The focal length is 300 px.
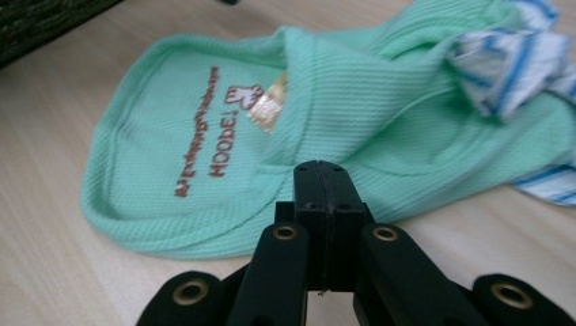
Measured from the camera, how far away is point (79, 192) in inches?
6.54

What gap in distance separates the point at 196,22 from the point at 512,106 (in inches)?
8.77

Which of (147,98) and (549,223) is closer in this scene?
(549,223)

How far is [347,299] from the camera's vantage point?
0.110 meters

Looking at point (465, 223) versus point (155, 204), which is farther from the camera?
point (155, 204)

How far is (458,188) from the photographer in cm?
13.3

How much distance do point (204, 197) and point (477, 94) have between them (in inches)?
5.55

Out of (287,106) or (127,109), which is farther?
(127,109)

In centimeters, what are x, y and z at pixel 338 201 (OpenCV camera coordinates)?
(1.3, 1.0, 7.5)

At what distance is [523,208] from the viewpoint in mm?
129

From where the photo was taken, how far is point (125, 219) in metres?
0.156

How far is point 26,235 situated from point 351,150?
0.181 m

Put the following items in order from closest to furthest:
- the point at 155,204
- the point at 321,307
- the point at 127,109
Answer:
the point at 321,307 < the point at 155,204 < the point at 127,109

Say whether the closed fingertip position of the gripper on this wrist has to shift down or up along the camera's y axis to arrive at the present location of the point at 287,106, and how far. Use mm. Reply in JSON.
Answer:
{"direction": "up", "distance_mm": 33}

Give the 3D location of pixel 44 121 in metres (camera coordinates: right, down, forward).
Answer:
(-0.172, -0.029, 0.207)

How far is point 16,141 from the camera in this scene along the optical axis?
200 mm

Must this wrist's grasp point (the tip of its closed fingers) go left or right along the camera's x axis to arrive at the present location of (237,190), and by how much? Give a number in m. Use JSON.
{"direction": "left", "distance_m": 0.035}

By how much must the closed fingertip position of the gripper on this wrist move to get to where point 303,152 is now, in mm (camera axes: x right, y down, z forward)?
(-2, -11, 18)

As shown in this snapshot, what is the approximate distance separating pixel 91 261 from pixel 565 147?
0.761 feet

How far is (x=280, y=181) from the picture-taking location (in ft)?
0.445

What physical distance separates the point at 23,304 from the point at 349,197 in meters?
0.168

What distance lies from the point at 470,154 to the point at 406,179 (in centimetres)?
3.3

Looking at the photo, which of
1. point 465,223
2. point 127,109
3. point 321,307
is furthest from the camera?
point 127,109

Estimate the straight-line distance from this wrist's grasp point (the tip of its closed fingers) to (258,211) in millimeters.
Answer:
31

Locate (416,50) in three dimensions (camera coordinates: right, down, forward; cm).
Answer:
(7.7, -6.7, 17.5)

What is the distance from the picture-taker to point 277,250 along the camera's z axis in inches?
2.44

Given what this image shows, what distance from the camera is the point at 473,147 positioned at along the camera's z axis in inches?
5.47
